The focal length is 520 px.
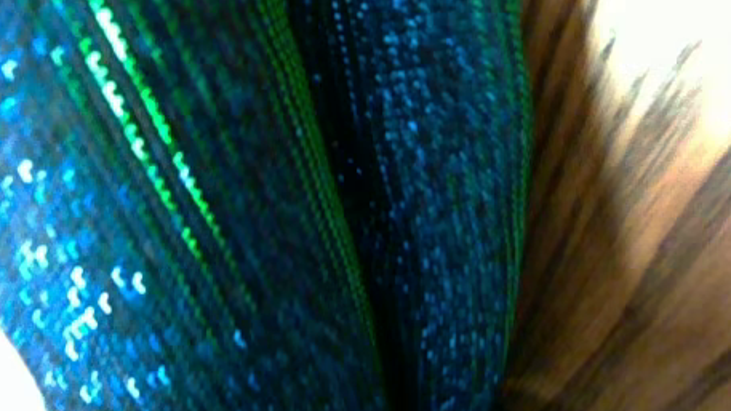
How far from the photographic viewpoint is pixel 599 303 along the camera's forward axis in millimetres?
65

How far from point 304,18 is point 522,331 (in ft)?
0.17

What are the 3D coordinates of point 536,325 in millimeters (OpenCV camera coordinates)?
(23, 16, 73)

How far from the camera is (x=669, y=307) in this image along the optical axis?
59mm

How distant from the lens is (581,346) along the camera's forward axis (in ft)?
0.23

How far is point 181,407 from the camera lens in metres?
0.05

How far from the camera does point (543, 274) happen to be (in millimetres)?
68

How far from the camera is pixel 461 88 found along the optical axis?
5.8 cm

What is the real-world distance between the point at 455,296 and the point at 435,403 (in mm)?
14

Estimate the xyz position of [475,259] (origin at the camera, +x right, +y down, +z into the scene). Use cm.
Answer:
(1.3, 0.6, 6.2)

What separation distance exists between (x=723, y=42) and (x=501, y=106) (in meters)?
0.02

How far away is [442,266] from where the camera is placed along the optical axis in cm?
6.2

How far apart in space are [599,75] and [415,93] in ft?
0.06

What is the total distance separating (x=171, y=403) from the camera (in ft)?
0.17

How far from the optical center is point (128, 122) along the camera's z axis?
49 millimetres

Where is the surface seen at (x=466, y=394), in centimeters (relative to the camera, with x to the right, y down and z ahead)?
(1.2, 2.3, 6.5)

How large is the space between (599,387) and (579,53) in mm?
43
